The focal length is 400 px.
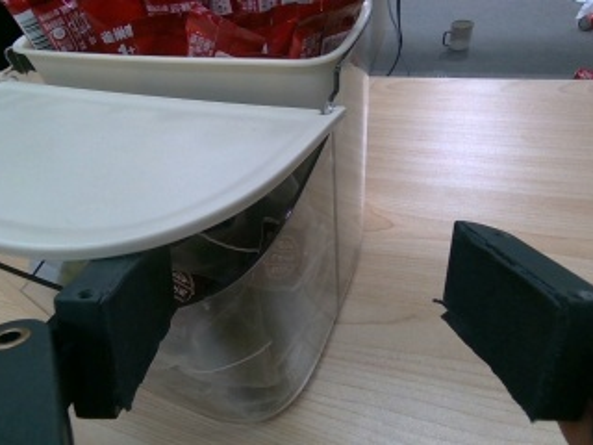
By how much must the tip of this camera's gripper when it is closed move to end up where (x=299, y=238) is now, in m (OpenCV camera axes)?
(-0.003, -0.001, 0.020)

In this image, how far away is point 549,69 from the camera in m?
1.56

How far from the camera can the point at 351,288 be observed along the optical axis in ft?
0.75

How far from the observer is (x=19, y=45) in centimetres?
17.0

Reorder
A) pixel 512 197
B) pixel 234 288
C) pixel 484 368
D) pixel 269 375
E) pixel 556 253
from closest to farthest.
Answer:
pixel 234 288 → pixel 269 375 → pixel 484 368 → pixel 556 253 → pixel 512 197

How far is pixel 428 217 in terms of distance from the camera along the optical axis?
256mm

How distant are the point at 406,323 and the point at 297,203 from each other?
11.7 centimetres

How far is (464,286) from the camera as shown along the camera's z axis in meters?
0.09

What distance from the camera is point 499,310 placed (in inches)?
3.17

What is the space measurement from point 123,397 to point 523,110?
34.4 centimetres

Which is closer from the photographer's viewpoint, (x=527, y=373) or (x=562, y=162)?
(x=527, y=373)

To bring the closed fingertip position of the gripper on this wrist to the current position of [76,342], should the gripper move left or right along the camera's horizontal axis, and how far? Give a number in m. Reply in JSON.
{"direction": "left", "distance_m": 0.039}

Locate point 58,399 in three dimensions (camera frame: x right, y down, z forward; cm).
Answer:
(-3.0, 2.2, 4.9)

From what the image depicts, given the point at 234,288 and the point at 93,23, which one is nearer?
the point at 234,288

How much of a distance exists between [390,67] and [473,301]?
176.9 centimetres

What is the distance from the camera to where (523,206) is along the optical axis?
252 mm

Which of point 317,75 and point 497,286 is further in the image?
point 317,75

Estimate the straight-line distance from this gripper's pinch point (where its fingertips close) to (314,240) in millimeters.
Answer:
32

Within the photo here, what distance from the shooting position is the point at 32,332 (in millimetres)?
60

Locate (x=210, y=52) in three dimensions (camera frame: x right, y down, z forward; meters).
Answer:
(-0.030, -0.059, 0.139)

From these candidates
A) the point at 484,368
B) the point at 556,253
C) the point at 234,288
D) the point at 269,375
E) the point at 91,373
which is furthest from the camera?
the point at 556,253

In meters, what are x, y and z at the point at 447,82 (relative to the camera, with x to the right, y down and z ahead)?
(0.132, -0.123, 0.360)

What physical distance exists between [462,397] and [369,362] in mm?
42

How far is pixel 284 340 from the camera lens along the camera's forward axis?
149mm

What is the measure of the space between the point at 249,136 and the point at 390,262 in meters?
0.15

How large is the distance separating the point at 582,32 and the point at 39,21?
7.018 ft

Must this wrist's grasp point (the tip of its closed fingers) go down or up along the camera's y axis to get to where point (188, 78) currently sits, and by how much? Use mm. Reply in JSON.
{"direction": "up", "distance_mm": 58}
